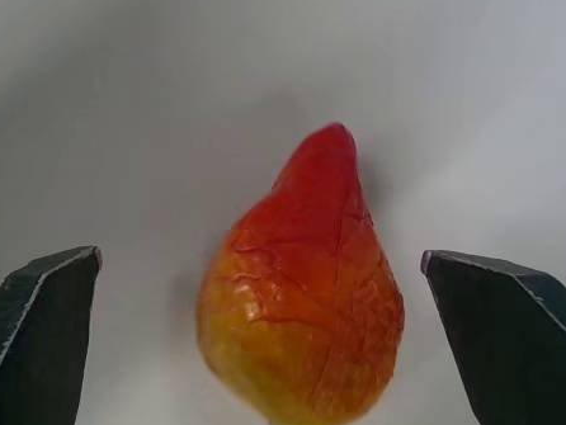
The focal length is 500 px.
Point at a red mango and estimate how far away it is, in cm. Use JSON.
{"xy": [302, 286], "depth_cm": 9.9}
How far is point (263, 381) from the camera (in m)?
0.098
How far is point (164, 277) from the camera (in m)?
0.126
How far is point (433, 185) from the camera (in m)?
0.144
